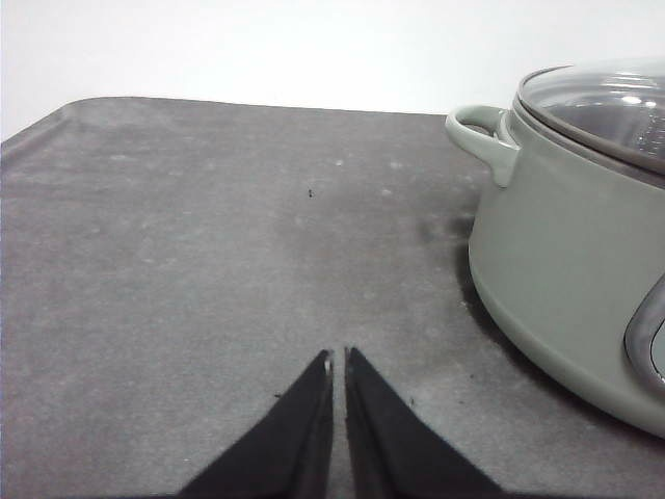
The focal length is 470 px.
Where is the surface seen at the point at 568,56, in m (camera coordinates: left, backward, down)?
(-0.324, -0.689, -0.279)

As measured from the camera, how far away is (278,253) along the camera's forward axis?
0.379 m

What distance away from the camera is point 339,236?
407 mm

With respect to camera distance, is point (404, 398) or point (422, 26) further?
point (422, 26)

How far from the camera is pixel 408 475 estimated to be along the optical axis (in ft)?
0.237

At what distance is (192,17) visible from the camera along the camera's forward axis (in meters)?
0.647

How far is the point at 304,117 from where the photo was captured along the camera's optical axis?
679mm

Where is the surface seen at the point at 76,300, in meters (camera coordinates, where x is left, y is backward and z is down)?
(0.179, -0.316, 0.035)

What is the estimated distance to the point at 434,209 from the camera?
0.460m

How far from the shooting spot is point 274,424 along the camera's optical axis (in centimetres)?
8.8

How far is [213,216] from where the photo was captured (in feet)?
1.388

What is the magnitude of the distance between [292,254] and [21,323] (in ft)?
0.606

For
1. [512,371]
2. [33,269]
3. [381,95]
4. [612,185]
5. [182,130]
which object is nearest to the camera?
[612,185]

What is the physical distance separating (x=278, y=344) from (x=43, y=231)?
236mm

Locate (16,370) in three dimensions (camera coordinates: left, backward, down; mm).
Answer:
(184, -264, 68)

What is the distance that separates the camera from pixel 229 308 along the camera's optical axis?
0.319 metres

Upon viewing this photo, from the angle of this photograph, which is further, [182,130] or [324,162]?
[182,130]

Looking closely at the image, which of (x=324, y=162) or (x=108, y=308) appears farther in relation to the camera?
(x=324, y=162)

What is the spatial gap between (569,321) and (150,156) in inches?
18.10

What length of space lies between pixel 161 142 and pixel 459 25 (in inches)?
17.04

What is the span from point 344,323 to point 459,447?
0.106 metres

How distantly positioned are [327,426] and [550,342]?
0.593 ft

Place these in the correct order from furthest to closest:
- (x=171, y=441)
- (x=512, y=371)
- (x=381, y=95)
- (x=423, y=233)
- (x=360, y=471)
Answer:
1. (x=381, y=95)
2. (x=423, y=233)
3. (x=512, y=371)
4. (x=171, y=441)
5. (x=360, y=471)
